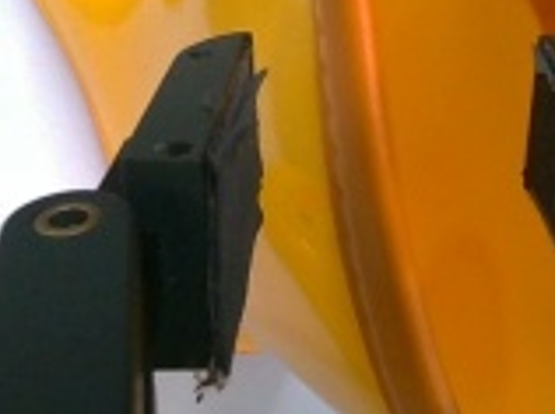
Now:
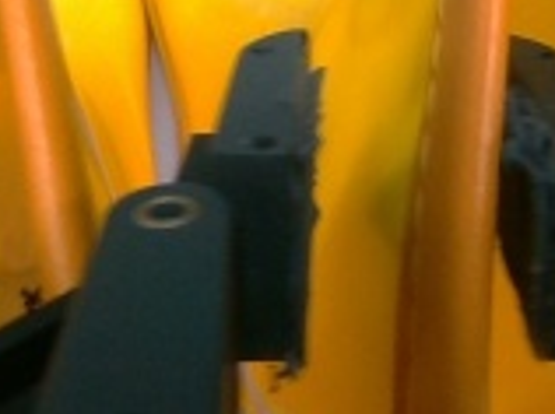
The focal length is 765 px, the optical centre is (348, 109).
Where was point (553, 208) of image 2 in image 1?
on the gripper
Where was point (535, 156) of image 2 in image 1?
on the gripper
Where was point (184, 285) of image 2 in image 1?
on the gripper
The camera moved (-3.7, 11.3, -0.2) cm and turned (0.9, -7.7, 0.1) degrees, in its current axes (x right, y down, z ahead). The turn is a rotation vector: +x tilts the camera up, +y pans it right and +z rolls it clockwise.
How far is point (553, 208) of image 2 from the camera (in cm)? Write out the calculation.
In image 1: it moves with the camera, so can't triangulate
Depth ≈ 8.2 cm
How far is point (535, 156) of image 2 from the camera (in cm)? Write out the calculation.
In image 1: it moves with the camera, so can't triangulate
Depth ≈ 8.6 cm
